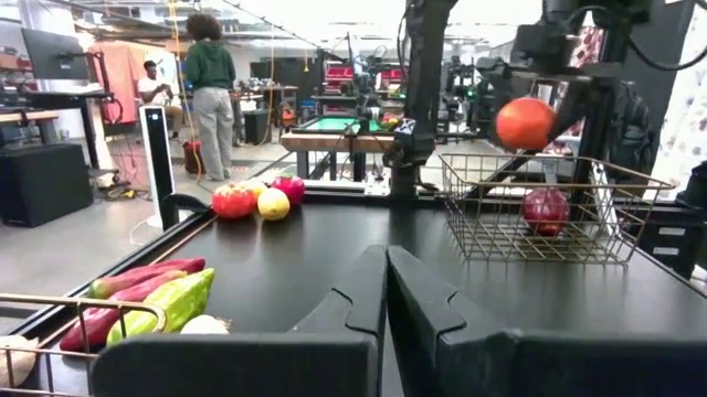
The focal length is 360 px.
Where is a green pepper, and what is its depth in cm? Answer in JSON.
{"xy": [180, 297], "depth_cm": 34.9}
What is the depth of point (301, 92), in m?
5.089
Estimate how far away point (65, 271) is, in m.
2.200
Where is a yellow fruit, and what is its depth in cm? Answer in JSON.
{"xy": [273, 203], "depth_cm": 65.2}
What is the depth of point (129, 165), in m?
4.055
